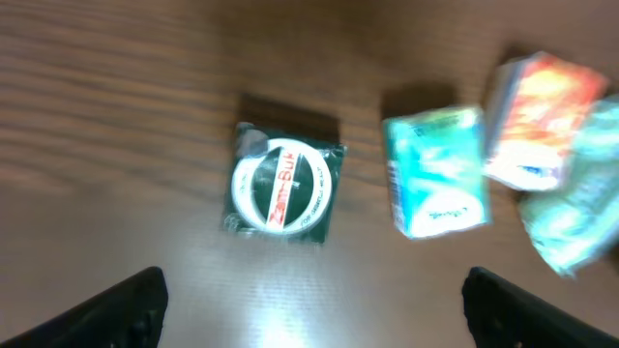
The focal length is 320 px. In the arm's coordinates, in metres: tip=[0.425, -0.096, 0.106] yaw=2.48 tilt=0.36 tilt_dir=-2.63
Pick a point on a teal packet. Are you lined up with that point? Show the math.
Teal packet: at (432, 139)
Where the gripper would land: (287, 213)
Error right in the picture ≈ 0.084 m
Error up in the picture ≈ 0.044 m
Picture right, in the arm's axes = (cos(yaw), sin(yaw)) = (cos(2.48), sin(2.48)) = (-0.789, 0.614)
Picture up, in the arm's axes = (-sin(yaw), cos(yaw)) = (-0.614, -0.789)
Move = error right · picture right + error up · picture up = 0.084 · (-0.789, 0.614) + 0.044 · (-0.614, -0.789) = (-0.093, 0.017) m
Target = tip + move = (0.425, -0.096) + (-0.093, 0.017) = (0.332, -0.079) m
Length of the move = √((-0.093)² + 0.017²) = 0.095 m
Lined up (within 0.02 m)? 0.095 ≥ 0.02, so no
